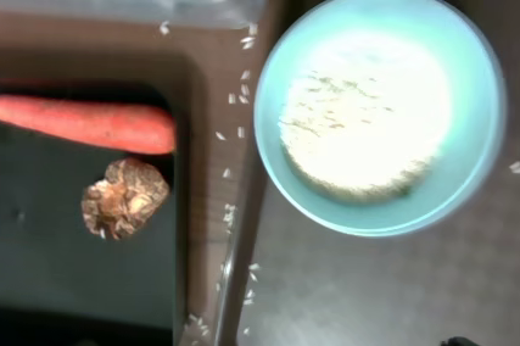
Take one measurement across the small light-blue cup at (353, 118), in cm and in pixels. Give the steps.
Physical size ≈ 12.4 cm
Opposite edges: (255, 118), (505, 118)
Apparent size = 505 - 255 = 250 px
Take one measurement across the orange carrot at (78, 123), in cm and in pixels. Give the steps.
Physical size ≈ 2.3 cm
Opposite edges: (76, 140), (81, 102)
Apparent size = √((81 - 76)² + (140 - 102)²) = 38 px
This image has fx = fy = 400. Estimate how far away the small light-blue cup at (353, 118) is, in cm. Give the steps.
Distance = focal length · physical size / apparent size = 400 · 12.4 / 250 = 19.8 cm
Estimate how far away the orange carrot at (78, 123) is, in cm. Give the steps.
Distance = focal length · physical size / apparent size = 400 · 2.3 / 38 = 24.2 cm
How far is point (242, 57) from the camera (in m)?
0.24
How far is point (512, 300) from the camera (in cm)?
25.2
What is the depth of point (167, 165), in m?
0.26
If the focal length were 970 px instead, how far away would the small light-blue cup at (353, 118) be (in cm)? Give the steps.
Distance = focal length · physical size / apparent size = 970 · 12.4 / 250 = 48.1 cm
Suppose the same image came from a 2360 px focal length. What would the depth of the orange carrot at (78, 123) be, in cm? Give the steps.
Distance = focal length · physical size / apparent size = 2360 · 2.3 / 38 = 142.8 cm
